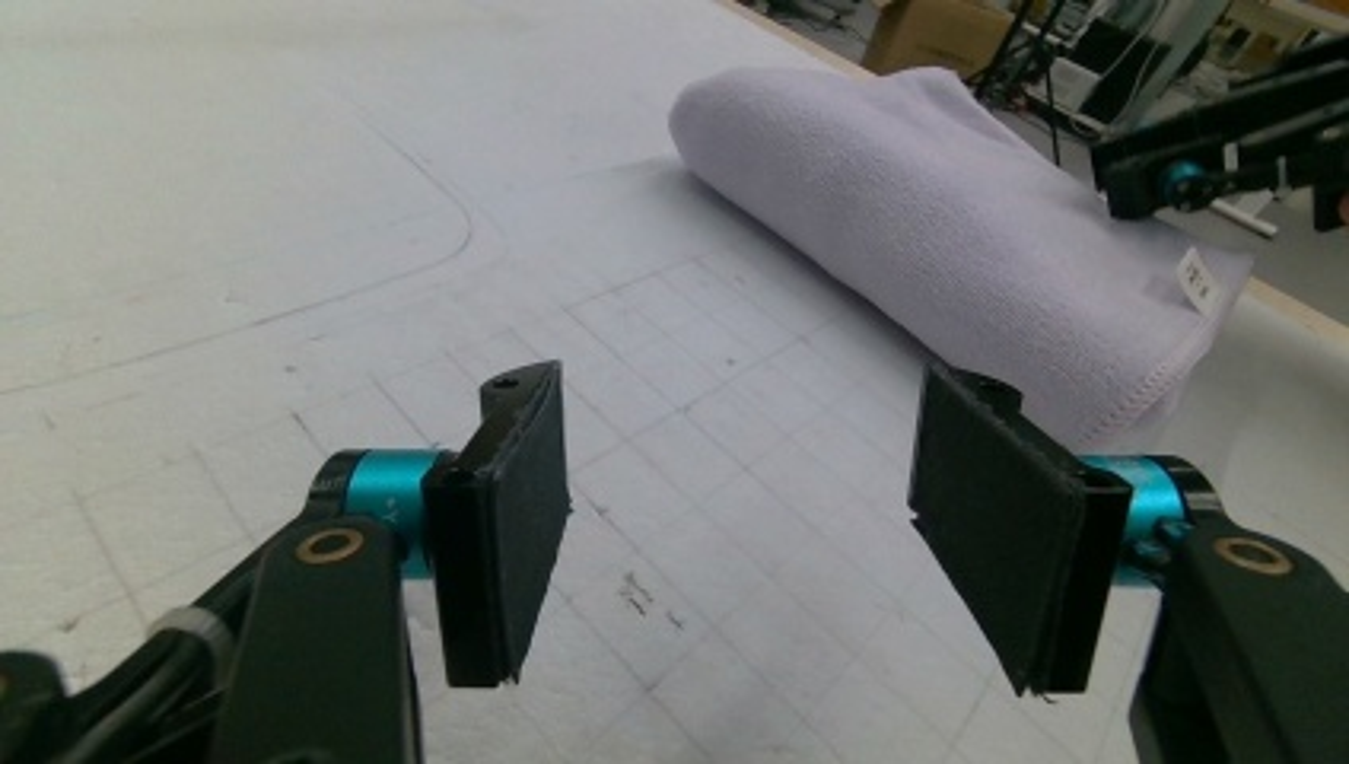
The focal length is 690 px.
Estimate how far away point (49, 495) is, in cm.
12.5
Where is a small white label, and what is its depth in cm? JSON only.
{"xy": [1201, 288], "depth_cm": 24.4}
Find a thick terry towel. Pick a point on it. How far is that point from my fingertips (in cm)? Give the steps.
Where the fingertips would meet: at (734, 427), depth ≈ 11.4 cm
Thick terry towel: at (873, 167), depth ≈ 22.8 cm
Ahead = object depth − fingertip depth = 22.8 − 11.4 = 11.4 cm
Right of the fingertips ≈ 5.6 cm
Down from the fingertips ≈ -7.9 cm
Distance = √(ahead² + right² + down²) = √(11.4² + 5.6² + (-7.9)²) = 15.0 cm
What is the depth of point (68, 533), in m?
0.121
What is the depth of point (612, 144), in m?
0.288
